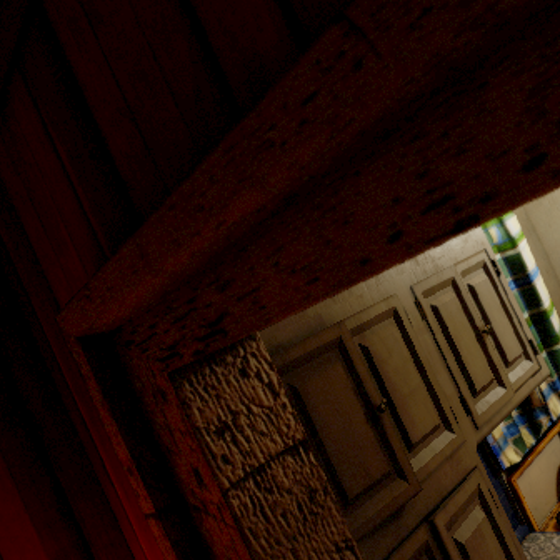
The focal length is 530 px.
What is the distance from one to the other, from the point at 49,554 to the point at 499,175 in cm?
131

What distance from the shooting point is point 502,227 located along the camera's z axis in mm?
3166

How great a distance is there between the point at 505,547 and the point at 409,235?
55.4 inches

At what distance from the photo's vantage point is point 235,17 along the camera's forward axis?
68 cm

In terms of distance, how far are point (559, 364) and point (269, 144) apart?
304 cm

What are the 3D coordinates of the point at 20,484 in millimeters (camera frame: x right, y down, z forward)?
(-659, 519, 1227)

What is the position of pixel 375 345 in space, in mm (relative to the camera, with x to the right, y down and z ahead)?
(252, 188, 1489)

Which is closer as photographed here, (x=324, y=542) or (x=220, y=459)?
(x=220, y=459)

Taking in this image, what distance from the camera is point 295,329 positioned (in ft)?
4.38

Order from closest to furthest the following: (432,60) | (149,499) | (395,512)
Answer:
1. (432,60)
2. (149,499)
3. (395,512)

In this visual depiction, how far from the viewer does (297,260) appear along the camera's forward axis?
613 millimetres

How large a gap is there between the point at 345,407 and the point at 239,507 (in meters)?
0.51

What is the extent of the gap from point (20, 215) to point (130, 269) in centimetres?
65

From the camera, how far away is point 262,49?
2.17 feet

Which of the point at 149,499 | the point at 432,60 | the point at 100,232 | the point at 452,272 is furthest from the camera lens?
the point at 452,272

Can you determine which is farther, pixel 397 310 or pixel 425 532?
pixel 397 310

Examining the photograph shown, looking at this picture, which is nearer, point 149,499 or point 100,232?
point 149,499

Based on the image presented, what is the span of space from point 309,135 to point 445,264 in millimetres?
1470

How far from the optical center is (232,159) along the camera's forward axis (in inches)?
22.4

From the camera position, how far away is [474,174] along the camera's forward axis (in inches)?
18.5

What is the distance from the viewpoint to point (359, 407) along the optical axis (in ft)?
4.36

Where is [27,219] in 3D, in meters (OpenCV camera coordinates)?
(-0.60, -0.14, 1.22)

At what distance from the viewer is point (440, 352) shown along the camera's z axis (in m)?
1.68
